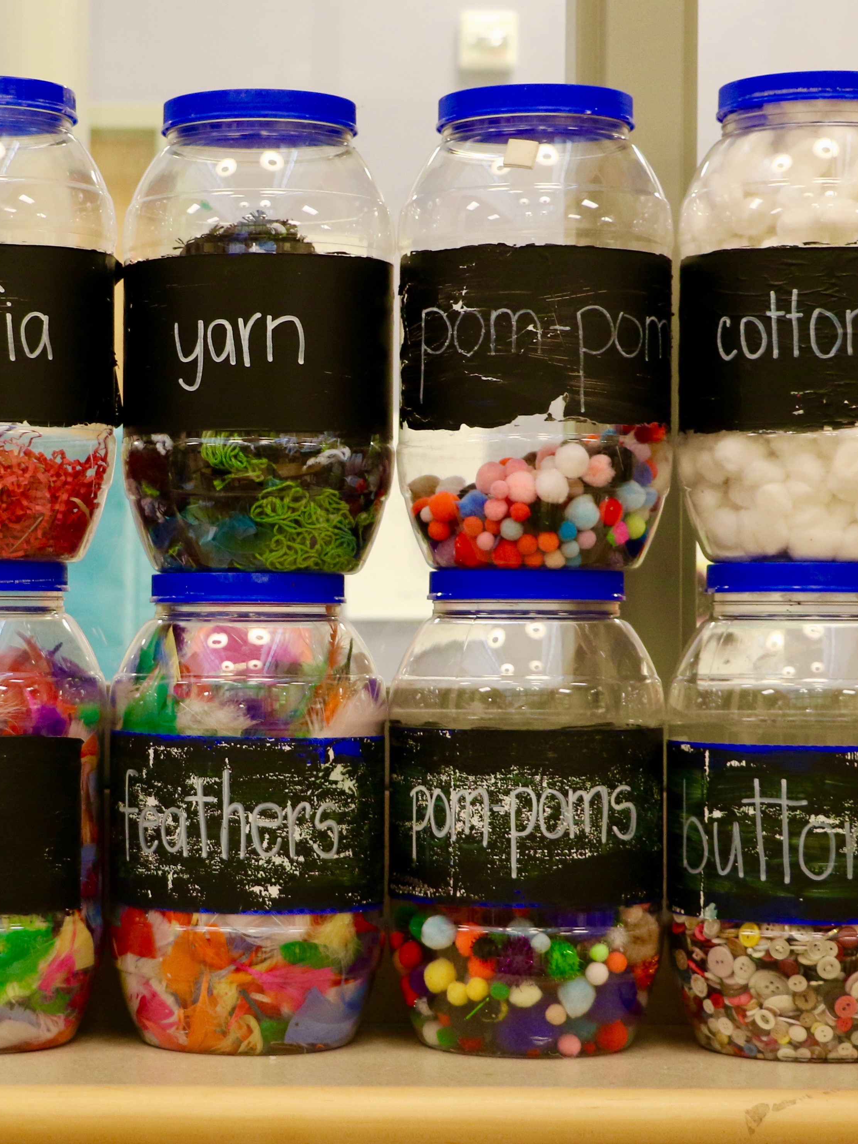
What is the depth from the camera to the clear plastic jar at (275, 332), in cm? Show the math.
Edges: (260, 88), (254, 572)
Actual span across the line of sight ≈ 33.1 cm
Apparent span = √((260 − 254)² + (572 − 88)²) = 484 px
Focal length ≈ 1710 px
Depth = focal length × actual span ÷ apparent span = 1710 × 33.1 ÷ 484 = 116.9 cm
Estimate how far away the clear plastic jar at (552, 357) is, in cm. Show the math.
Edges: (537, 82), (534, 571)
Actual span across the line of sight ≈ 33.7 cm
Apparent span = √((537 − 534)² + (571 − 82)²) = 489 px
Depth = focal length × actual span ÷ apparent span = 1710 × 33.7 ÷ 489 = 117.8 cm
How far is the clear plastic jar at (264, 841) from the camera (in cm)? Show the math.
Edges: (252, 572), (243, 1054)
Actual span across the line of sight ≈ 32.8 cm
Apparent span = √((252 − 243)² + (1054 − 572)²) = 482 px
Depth = focal length × actual span ÷ apparent span = 1710 × 32.8 ÷ 482 = 116.4 cm
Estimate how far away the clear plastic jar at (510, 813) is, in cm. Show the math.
Edges: (525, 571), (525, 1055)
Actual span across the line of sight ≈ 33.2 cm
Apparent span = 1055 − 571 = 484 px
Depth = focal length × actual span ÷ apparent span = 1710 × 33.2 ÷ 484 = 117.3 cm
